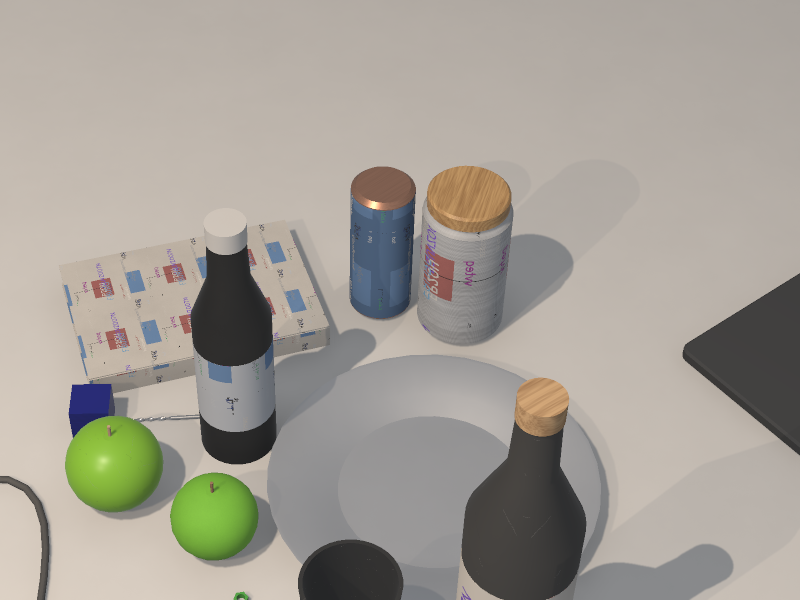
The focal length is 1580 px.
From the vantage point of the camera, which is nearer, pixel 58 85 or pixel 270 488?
pixel 270 488

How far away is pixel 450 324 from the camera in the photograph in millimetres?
1317

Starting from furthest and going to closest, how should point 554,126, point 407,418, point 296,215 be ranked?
1. point 554,126
2. point 296,215
3. point 407,418

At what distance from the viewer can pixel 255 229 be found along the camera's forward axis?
1.40 m

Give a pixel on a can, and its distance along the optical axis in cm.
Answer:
(381, 241), 128.7 cm

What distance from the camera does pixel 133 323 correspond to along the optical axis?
4.312 ft

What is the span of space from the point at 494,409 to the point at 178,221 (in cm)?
35.9

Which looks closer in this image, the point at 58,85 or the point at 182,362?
the point at 182,362

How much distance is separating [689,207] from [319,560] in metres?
0.59

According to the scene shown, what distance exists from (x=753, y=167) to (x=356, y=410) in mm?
498

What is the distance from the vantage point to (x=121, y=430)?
1175 millimetres

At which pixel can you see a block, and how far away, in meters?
[89,404], 1.239 meters

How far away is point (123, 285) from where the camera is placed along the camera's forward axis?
134.5cm

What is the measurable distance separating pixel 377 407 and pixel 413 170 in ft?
1.01

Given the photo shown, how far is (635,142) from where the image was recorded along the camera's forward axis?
1.54m

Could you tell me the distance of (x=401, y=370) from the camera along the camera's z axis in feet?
4.25

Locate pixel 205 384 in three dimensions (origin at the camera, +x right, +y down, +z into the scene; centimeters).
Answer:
(-14.6, 6.4, 118.5)

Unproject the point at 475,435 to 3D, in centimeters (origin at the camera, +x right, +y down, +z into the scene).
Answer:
(6.1, 10.9, 126.4)

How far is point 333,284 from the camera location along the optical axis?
1385 mm
